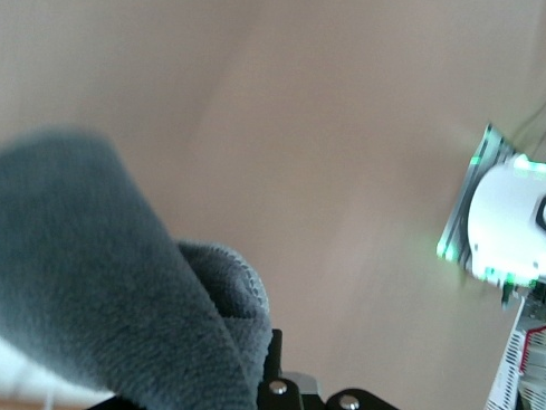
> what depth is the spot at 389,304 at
52.7 centimeters.
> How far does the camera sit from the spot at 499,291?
65.9 centimeters.
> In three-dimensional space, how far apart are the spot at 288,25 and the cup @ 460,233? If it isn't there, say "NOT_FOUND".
NOT_FOUND
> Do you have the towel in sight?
Yes.
